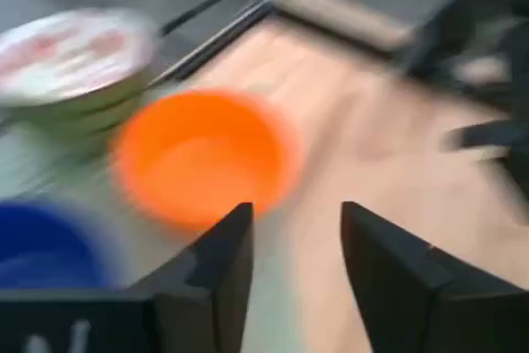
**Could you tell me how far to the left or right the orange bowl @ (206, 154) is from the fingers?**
62mm left

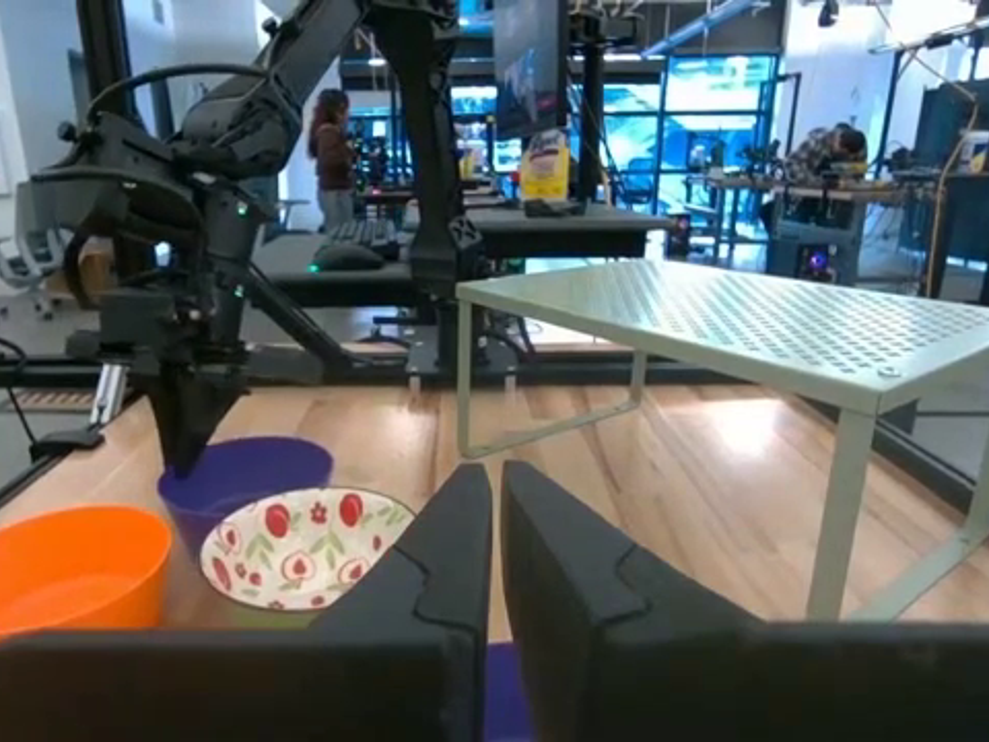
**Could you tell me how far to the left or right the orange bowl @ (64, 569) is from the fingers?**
235mm left

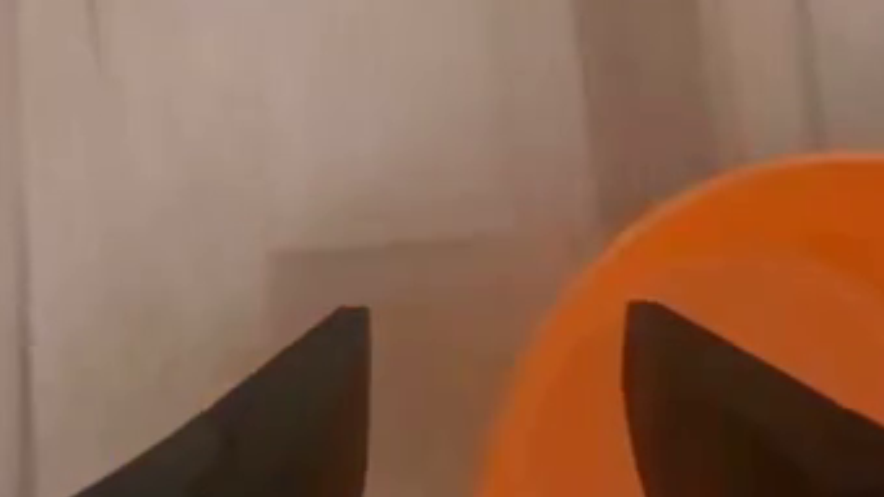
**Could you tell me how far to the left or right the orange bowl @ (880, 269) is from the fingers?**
76mm right

